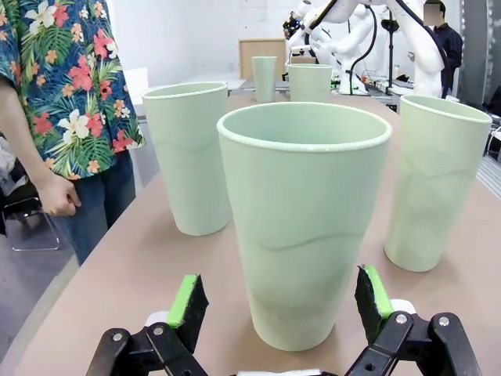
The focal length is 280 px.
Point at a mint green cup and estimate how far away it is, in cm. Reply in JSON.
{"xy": [303, 164], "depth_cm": 10.9}
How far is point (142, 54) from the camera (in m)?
2.08
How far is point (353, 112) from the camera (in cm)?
16.1
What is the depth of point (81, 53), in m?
0.51
